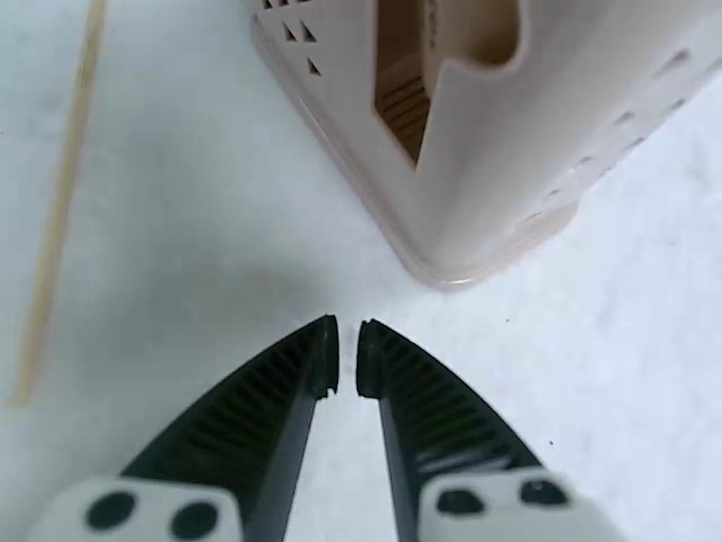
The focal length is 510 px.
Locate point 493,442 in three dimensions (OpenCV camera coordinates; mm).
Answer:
(22, 31, 92)

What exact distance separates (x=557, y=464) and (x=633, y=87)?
0.415 feet

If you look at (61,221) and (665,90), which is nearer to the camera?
(665,90)

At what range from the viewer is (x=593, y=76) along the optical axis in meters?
0.068

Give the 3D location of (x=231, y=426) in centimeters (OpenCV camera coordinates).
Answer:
(-2.6, 2.9, 9.4)

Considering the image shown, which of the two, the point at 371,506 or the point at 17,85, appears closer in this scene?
the point at 371,506

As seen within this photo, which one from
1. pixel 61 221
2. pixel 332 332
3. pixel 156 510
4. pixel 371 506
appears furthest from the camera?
pixel 61 221

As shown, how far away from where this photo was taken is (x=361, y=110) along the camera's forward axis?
5.57 inches

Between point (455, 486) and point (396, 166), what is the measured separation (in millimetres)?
89

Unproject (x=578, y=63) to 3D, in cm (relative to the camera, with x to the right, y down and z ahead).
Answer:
(2.7, -2.7, 6.6)

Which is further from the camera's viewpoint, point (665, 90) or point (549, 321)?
point (549, 321)

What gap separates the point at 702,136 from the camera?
0.196m

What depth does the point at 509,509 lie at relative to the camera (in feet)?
0.240

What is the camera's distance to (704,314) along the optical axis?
0.176 metres

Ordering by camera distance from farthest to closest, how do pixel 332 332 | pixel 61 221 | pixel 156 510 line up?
pixel 61 221 → pixel 332 332 → pixel 156 510

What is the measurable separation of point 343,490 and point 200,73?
0.163 metres

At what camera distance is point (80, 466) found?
6.29 inches

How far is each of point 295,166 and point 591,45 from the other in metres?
0.141

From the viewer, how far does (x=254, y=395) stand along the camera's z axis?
0.104 meters

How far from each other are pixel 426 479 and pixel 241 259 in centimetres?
11.8

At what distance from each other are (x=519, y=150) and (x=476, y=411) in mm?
50

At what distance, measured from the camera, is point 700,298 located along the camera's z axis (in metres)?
0.178

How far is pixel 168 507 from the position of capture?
72mm
